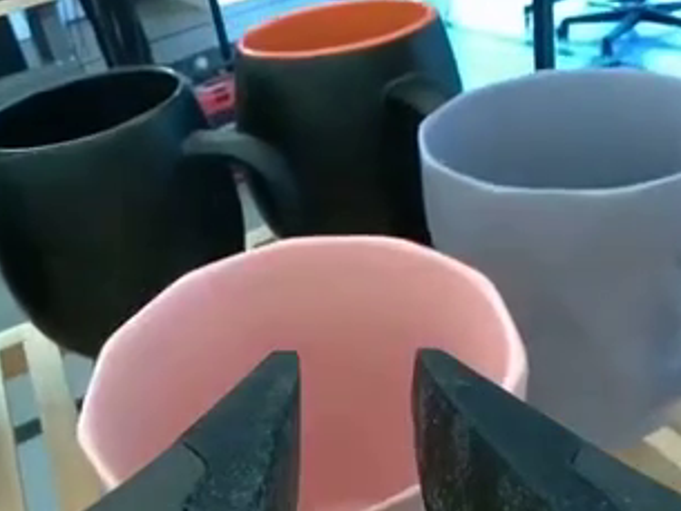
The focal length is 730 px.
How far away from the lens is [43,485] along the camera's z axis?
266mm

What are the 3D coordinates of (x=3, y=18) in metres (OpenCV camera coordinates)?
(-1.258, -0.881, 2.585)

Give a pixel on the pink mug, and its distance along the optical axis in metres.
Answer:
(302, 324), 0.168 metres

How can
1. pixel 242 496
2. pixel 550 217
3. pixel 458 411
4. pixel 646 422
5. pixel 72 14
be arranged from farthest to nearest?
pixel 72 14
pixel 646 422
pixel 550 217
pixel 458 411
pixel 242 496

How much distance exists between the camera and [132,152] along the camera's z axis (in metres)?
0.250

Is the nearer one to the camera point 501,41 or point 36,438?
point 36,438

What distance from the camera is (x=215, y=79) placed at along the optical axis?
2694 mm

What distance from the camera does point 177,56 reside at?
3278 mm

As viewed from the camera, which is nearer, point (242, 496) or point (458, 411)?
point (242, 496)

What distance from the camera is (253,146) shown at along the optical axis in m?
0.275

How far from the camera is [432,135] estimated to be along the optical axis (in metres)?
0.223

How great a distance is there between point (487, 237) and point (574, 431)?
0.235 ft

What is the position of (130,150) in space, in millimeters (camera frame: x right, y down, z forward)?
(-74, -37, 250)

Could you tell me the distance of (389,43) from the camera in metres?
0.282

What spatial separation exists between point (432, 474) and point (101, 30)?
3229 mm

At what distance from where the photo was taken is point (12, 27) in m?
2.676

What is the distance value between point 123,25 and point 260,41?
296.5cm

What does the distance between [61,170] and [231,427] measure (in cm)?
19.0
